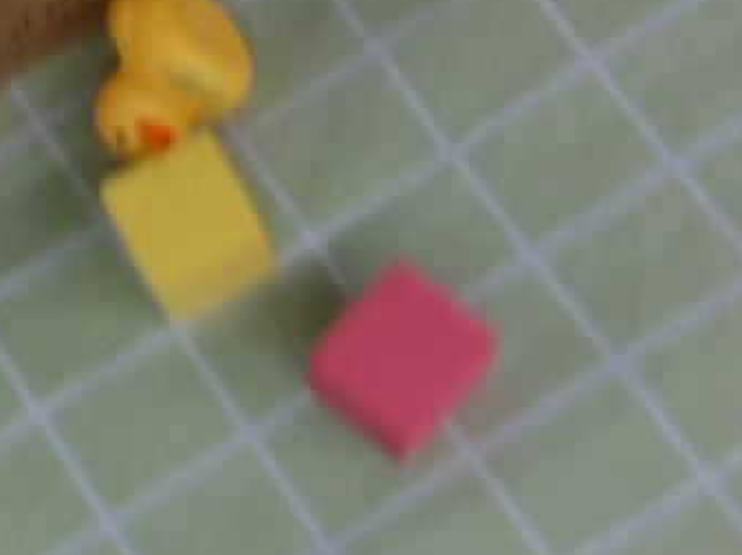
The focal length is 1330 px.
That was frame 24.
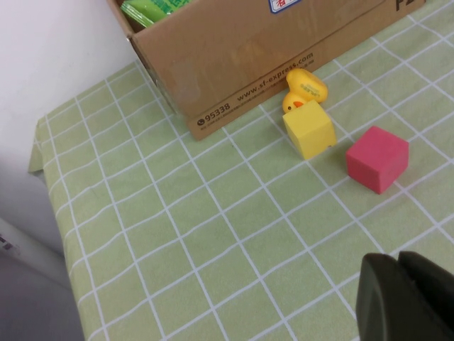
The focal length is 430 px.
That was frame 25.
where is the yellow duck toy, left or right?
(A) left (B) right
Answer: B
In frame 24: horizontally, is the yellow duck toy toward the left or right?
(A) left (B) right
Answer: A
